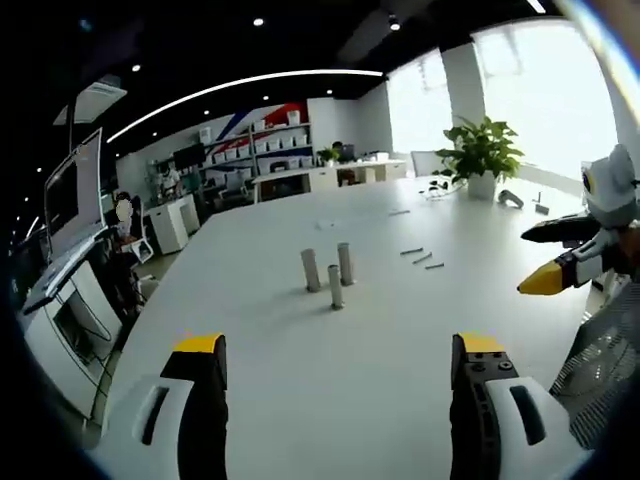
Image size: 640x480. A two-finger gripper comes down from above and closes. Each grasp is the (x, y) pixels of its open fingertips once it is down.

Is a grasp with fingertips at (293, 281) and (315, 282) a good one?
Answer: No

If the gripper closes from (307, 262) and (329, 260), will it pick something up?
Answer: No

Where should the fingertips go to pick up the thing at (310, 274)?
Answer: [[289, 273], [331, 267]]

